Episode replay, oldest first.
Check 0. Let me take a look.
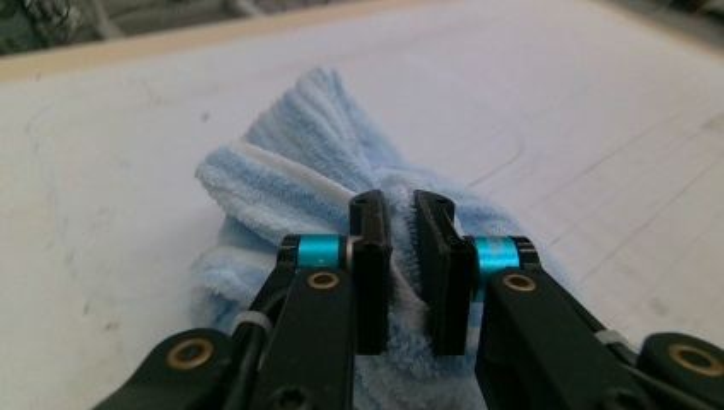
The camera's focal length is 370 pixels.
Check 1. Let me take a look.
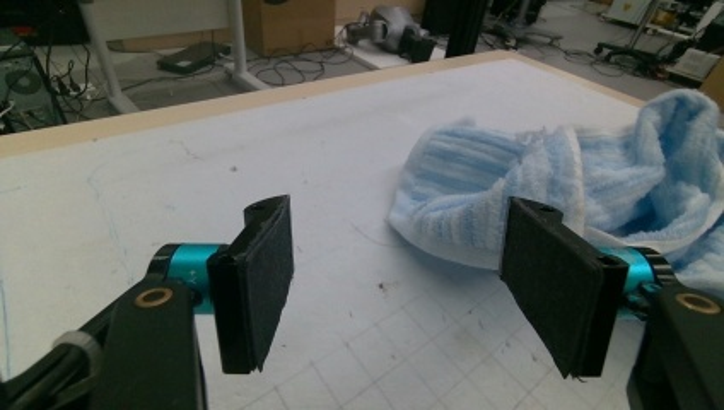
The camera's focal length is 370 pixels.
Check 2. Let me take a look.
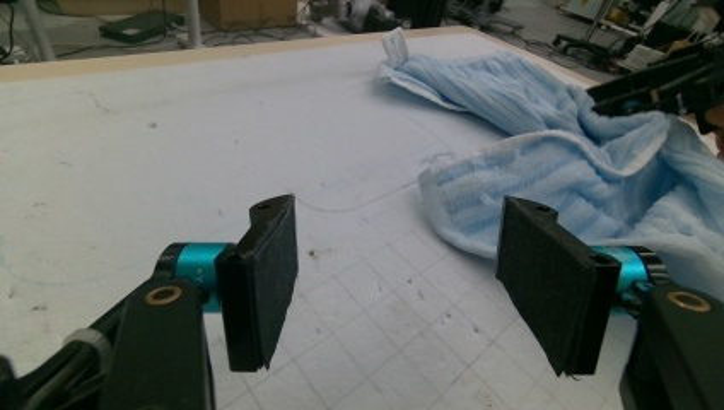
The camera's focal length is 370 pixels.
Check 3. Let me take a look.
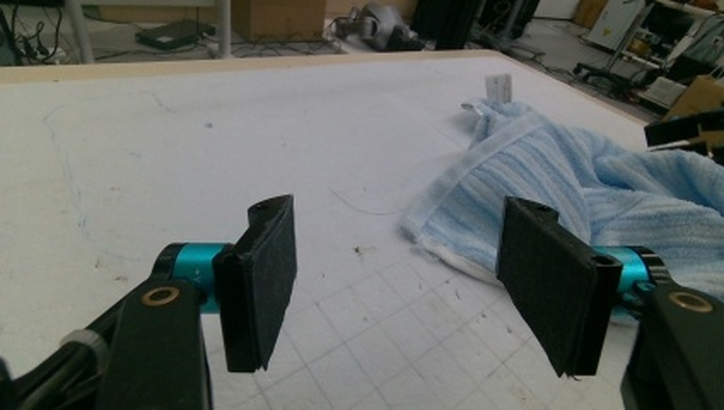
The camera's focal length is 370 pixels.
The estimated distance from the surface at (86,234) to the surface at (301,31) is 247.7 centimeters.
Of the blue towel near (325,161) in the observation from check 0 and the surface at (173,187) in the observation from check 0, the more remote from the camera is the surface at (173,187) in the observation from check 0.
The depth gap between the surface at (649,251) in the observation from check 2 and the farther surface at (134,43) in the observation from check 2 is 170.6 centimeters.
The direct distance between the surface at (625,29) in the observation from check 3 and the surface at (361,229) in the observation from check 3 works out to 459.8 centimeters.
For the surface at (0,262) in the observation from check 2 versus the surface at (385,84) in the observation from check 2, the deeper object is the surface at (385,84) in the observation from check 2.
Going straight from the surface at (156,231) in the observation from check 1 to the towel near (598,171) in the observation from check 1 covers 27.7 centimeters.
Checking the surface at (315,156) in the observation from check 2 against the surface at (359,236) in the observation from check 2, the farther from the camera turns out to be the surface at (315,156) in the observation from check 2.
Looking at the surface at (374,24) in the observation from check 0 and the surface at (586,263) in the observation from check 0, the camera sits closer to the surface at (586,263) in the observation from check 0.
